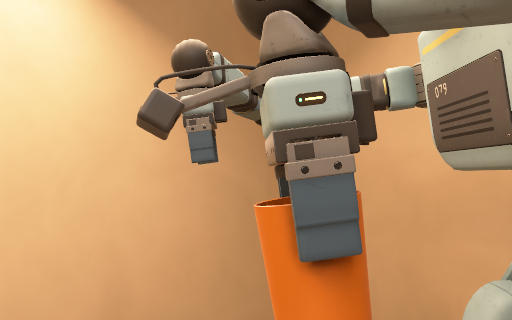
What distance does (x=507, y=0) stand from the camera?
24.4cm

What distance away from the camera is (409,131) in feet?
6.040

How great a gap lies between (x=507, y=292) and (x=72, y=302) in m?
1.230

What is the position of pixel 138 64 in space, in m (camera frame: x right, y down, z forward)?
(-0.447, -0.364, 1.740)

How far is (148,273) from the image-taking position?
1.664m

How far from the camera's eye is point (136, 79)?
1725 mm

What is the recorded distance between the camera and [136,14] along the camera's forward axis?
5.775ft

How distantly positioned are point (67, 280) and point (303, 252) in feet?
4.505

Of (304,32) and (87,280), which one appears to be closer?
(304,32)

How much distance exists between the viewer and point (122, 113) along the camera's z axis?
1.665m

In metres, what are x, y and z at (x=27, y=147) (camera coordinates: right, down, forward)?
(-0.706, -0.039, 1.412)

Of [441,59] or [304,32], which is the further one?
[441,59]

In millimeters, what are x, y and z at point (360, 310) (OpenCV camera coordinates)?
(68, 98, 298)

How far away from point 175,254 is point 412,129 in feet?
3.471

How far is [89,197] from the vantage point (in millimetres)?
1537

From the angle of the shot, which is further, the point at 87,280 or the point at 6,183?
the point at 87,280

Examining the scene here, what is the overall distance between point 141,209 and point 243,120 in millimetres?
677

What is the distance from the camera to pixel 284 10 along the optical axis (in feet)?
0.975

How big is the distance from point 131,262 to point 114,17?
896 mm

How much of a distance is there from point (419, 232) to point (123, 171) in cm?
117.9

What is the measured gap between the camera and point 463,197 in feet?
5.626

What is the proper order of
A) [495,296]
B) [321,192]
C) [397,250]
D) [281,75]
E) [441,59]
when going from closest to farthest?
1. [321,192]
2. [281,75]
3. [441,59]
4. [495,296]
5. [397,250]

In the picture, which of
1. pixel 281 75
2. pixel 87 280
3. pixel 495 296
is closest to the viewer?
pixel 281 75
